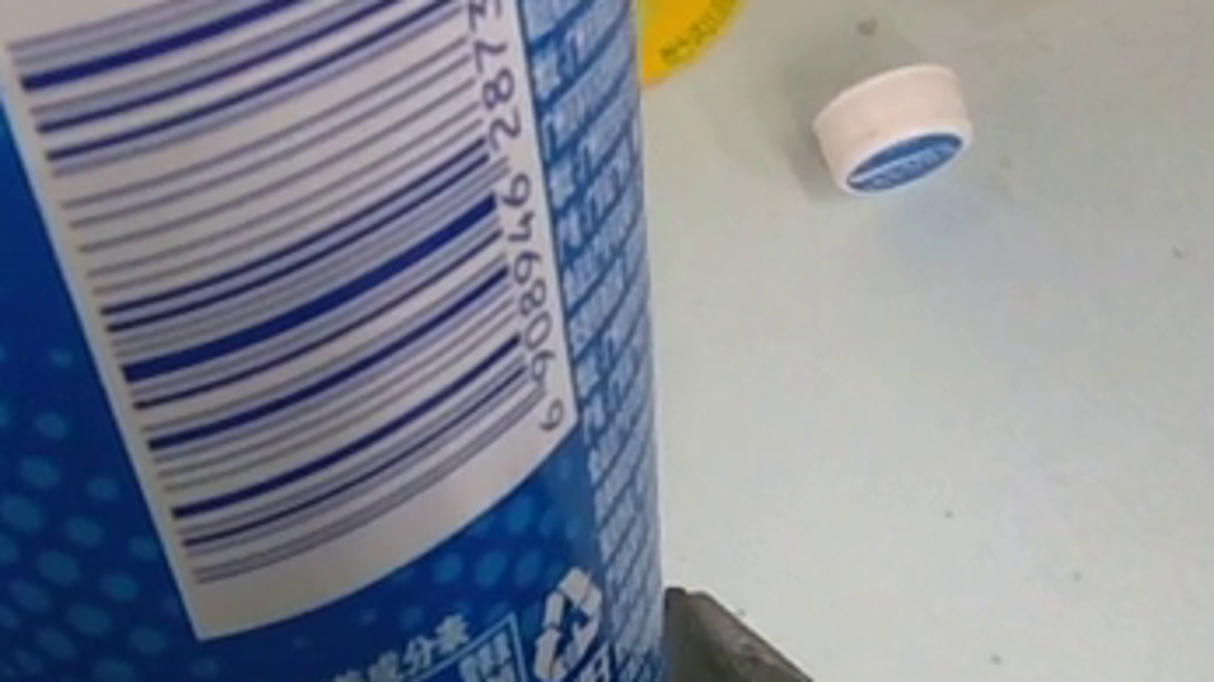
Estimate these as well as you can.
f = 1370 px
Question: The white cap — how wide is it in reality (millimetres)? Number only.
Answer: 30

